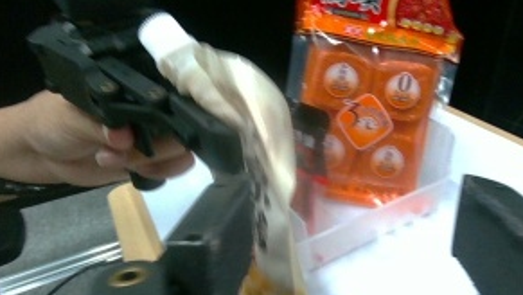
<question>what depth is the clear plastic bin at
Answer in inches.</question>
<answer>14.3 inches</answer>
